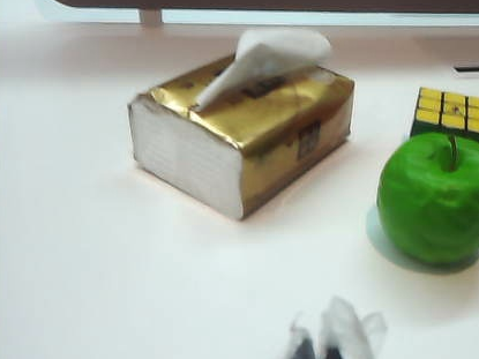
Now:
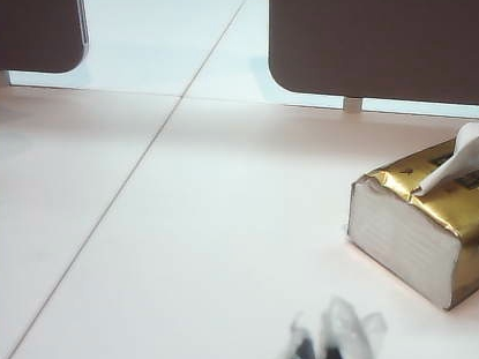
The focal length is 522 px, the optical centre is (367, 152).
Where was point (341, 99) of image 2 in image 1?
[135, 13]
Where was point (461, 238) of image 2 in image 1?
[241, 149]
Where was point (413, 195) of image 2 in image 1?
[192, 111]
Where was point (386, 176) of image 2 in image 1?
[162, 93]
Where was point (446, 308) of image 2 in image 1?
[239, 219]
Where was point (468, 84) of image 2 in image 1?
out of view
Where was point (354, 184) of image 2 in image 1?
[131, 105]
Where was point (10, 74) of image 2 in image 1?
out of view
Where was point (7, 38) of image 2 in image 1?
out of view
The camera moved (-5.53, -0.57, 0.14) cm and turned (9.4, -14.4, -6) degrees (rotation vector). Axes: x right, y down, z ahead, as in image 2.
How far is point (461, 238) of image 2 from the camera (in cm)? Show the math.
Match in image 1: (241, 149)
Lens distortion: small
Without the rotation = (241, 149) rotated by (-9.4, 14.4, 6) degrees = (370, 228)
Parallax in x = 370 - 461 = -91 px
Pixels from centre = 370 - 367 = 3 px
Depth = (focal length * move right - pixels from centre * move ahead) / parallax = (522 * (-5.53) - 3 * 0.14) / (-91) = (-2886.66 - 0.42) / (-91) = -2887.08 / (-91) = 31.7 cm
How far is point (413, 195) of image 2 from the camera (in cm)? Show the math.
Match in image 1: (192, 111)
Lens distortion: small
Without the rotation = (192, 111) rotated by (-9.4, 14.4, 6) degrees = (330, 187)
Parallax in x = 330 - 413 = -83 px
Pixels from centre = 330 - 367 = -37 px
Depth = (focal length * move right - pixels from centre * move ahead) / parallax = (522 * (-5.53) - (-37) * 0.14) / (-83) = (-2886.66 - (-5.18)) / (-83) = -2881.48 / (-83) = 34.7 cm
